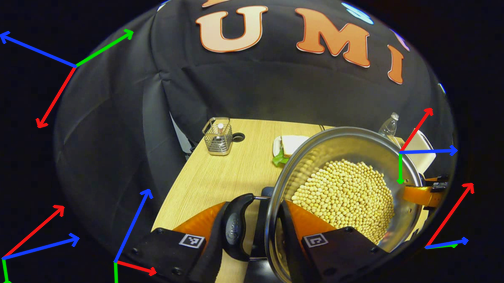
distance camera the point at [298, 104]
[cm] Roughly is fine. 50 cm
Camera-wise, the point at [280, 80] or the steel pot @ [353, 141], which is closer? the steel pot @ [353, 141]
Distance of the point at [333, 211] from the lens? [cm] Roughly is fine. 14 cm
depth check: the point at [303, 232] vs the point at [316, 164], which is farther the point at [316, 164]
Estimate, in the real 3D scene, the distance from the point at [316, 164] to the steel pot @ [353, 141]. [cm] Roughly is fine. 8 cm
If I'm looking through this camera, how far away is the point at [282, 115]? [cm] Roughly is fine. 55 cm
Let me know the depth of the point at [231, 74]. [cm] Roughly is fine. 47 cm
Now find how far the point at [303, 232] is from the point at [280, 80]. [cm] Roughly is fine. 51 cm
